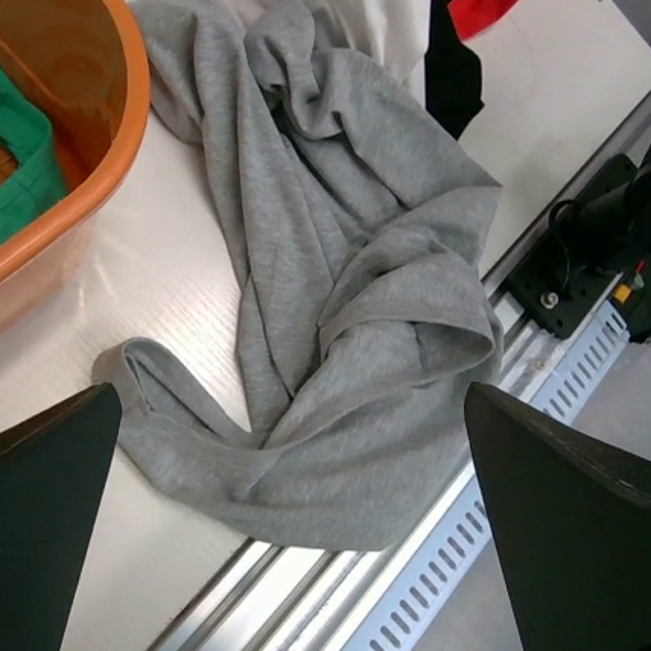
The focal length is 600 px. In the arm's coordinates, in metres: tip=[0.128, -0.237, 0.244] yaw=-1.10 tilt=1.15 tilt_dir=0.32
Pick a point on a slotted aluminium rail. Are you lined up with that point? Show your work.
Slotted aluminium rail: pixel (416, 592)
Going straight down, the gripper lands at: (180, 440)
Offset right in the picture: about 0.163 m
Offset up in the picture: about -0.098 m
Picture right, in the arm's axes = (cos(yaw), sin(yaw)) = (cos(-1.10), sin(-1.10)) = (0.454, -0.891)
Picture up, in the arm's axes = (-sin(yaw), cos(yaw)) = (0.891, 0.454)
Move = offset right * picture right + offset up * picture up = 0.163 * (0.454, -0.891) + (-0.098) * (0.891, 0.454) = (-0.013, -0.190) m
Goal = tip + move = (0.128, -0.237) + (-0.013, -0.190) = (0.115, -0.427) m
Distance to move = sqrt((-0.013)^2 + (-0.190)^2) = 0.190 m
Lined up (within 0.02 m)? 0.190 >= 0.02, so no
